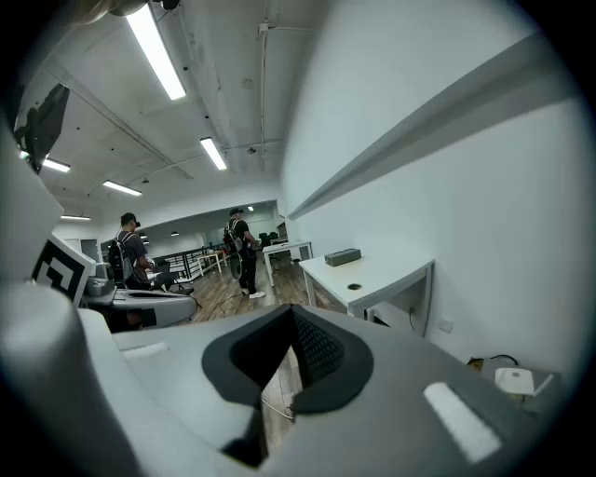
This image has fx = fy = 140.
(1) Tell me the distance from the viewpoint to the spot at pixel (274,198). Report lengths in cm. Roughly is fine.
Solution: 463 centimeters
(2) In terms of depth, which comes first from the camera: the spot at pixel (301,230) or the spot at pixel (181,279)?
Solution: the spot at pixel (301,230)
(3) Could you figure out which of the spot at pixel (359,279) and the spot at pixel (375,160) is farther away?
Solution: the spot at pixel (375,160)
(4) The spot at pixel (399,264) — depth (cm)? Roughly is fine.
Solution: 69 centimeters
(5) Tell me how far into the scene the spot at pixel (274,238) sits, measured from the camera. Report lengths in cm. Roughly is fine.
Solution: 578 centimeters
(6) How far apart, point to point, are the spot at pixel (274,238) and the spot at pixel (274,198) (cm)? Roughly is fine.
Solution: 177 centimeters
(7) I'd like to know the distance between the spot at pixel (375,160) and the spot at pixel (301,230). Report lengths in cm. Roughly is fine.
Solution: 273 centimeters
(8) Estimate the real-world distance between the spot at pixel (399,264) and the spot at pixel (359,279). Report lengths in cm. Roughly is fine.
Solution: 28 centimeters
